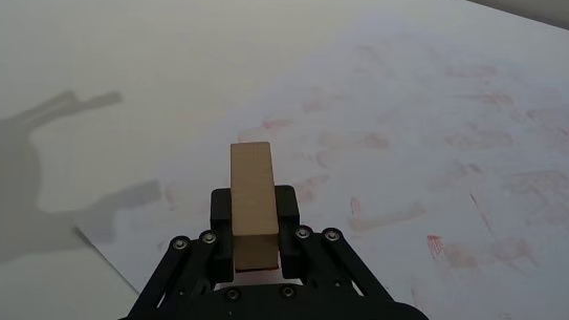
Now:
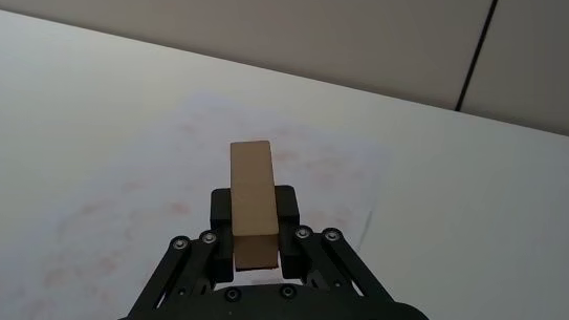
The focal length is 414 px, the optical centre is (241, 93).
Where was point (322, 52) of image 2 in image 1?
out of view
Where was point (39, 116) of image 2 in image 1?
[202, 20]
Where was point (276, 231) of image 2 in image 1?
on the gripper
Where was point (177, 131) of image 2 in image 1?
[366, 56]
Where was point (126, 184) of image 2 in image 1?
[316, 109]
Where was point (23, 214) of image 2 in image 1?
[204, 126]
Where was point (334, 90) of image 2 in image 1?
[558, 33]
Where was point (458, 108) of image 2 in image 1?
out of view
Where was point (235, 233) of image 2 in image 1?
on the gripper
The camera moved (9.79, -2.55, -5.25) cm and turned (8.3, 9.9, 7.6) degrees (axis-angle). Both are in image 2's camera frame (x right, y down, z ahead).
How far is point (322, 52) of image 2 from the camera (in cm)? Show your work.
In image 1: out of view, so can't triangulate
Estimated depth ≈ 45.0 cm
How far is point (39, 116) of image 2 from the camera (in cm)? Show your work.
In image 1: (202, 20)
Lens distortion: small
With the camera's turn undone = (202, 20) rotated by (-8.3, -9.9, -7.6) degrees = (123, 90)
Disparity in x = 123 − 39 = 84 px
Pixels from centre = 123 − 241 = -118 px
Depth = (focal length × move right − pixels from centre × move ahead) ÷ disparity = (414 × 9.79 − (-118) × (-5.25)) ÷ 84 = (4053.06 − 619.5) ÷ 84 = 3433.56 ÷ 84 = 40.9 cm
